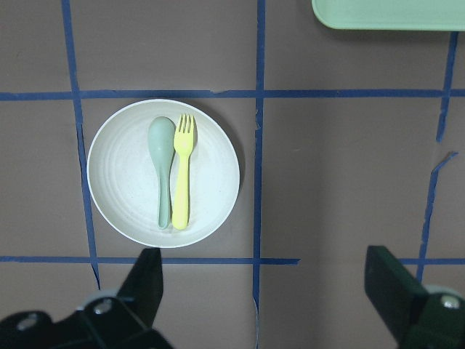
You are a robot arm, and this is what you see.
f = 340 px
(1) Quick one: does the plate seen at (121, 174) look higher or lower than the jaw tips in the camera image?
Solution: The plate seen at (121, 174) is higher in the camera image.
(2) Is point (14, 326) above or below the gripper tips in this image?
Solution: In the image, point (14, 326) is below the gripper tips.
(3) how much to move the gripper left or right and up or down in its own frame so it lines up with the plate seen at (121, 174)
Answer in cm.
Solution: Aligning the claw with the plate seen at (121, 174) in the tool frame takes 17.8 cm left and 2.7 cm down.
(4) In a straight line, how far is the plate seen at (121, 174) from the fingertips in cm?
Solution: The fingertips are 35.2 cm from the plate seen at (121, 174).
